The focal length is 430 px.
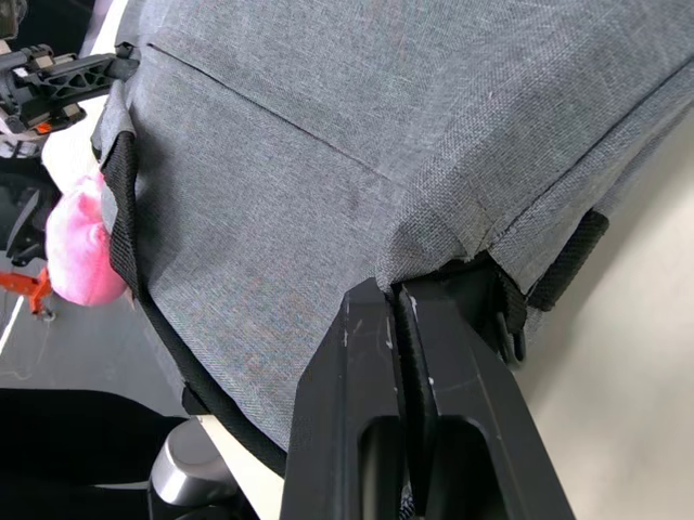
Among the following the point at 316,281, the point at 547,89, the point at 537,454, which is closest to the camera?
the point at 537,454

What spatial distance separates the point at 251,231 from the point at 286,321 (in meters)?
0.034

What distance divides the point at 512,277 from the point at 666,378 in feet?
0.181

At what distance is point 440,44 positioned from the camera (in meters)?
0.114

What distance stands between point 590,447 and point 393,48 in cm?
12.7

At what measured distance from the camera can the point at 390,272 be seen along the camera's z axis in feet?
0.276

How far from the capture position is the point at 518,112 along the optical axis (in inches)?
3.32

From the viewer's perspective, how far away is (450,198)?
0.084m

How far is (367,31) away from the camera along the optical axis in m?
0.129

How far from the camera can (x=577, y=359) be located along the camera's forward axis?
0.118m

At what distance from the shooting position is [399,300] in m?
0.082

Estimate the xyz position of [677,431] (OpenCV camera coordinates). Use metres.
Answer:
(0.085, 0.046, 0.109)

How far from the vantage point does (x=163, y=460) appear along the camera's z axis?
413mm

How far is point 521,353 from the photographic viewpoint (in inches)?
4.39

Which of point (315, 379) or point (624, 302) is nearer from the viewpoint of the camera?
point (315, 379)

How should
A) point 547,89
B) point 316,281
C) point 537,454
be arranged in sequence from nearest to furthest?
point 537,454
point 547,89
point 316,281

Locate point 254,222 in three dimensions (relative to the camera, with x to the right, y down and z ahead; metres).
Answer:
(-0.031, -0.010, 0.138)

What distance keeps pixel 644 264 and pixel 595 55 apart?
2.18 inches

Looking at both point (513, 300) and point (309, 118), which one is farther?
point (309, 118)

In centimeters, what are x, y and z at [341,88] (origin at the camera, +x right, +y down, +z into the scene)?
(-0.2, -5.2, 13.3)

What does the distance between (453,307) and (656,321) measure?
0.235 feet

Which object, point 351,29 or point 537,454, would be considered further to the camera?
point 351,29

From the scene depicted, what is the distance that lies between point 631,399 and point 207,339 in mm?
122
